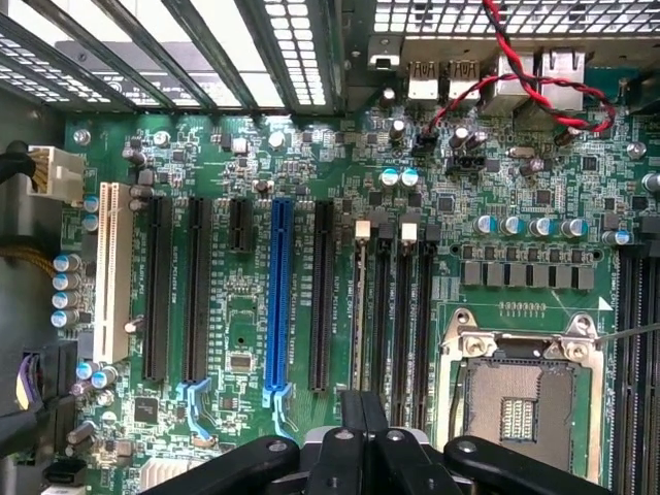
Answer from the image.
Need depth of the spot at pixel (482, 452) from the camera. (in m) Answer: 0.098 m
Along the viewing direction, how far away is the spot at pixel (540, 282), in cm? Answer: 18.6 cm
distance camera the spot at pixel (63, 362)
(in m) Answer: 0.194 m
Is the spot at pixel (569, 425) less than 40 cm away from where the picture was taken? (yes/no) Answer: yes
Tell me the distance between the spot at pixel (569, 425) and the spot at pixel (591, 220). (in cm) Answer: 9.8 cm
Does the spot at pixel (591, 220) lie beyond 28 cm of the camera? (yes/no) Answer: no
